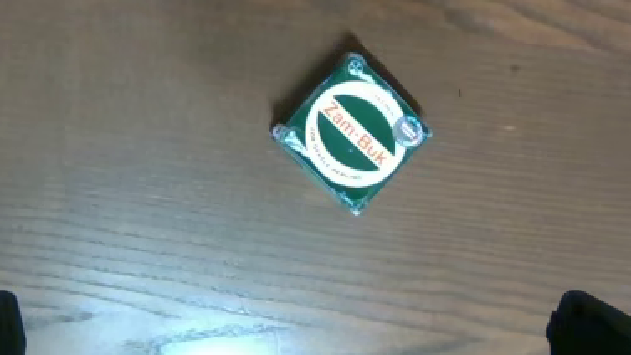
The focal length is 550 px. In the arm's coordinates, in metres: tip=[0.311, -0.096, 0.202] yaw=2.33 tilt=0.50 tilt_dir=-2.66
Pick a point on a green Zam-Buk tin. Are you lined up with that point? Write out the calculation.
Green Zam-Buk tin: at (355, 131)
Spot straight below the gripper: (226, 199)
Offset right in the image ~ 0.067 m
Offset up in the image ~ 0.039 m
Image right, in the arm's axes = (cos(yaw), sin(yaw)) = (cos(2.33), sin(2.33)) = (-0.688, 0.725)
Image up, in the arm's axes = (-sin(yaw), cos(yaw)) = (-0.725, -0.688)
Move = offset right * image right + offset up * image up = 0.067 * (-0.688, 0.725) + 0.039 * (-0.725, -0.688) = (-0.074, 0.022) m
New position = tip + move = (0.311, -0.096) + (-0.074, 0.022) = (0.237, -0.074) m
Length of the move = sqrt((-0.074)**2 + 0.022**2) = 0.077 m
Lined up (within 0.02 m)? 0.077 >= 0.02, so no
